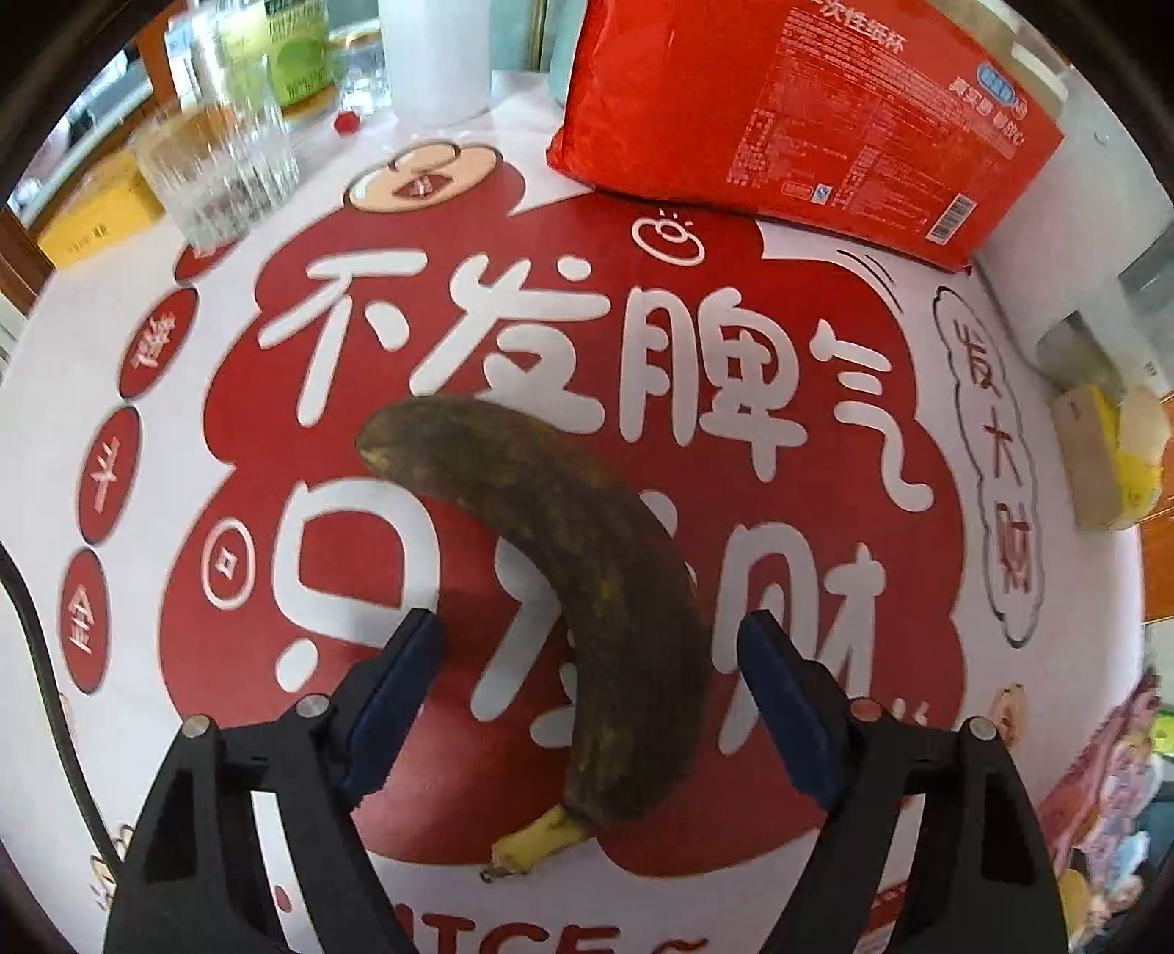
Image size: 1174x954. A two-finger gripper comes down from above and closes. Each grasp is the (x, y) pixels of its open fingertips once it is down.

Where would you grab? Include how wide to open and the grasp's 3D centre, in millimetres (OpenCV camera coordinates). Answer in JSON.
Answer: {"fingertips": [[519, 640], [712, 578]], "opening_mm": 57, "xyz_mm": [10, 30, 120]}

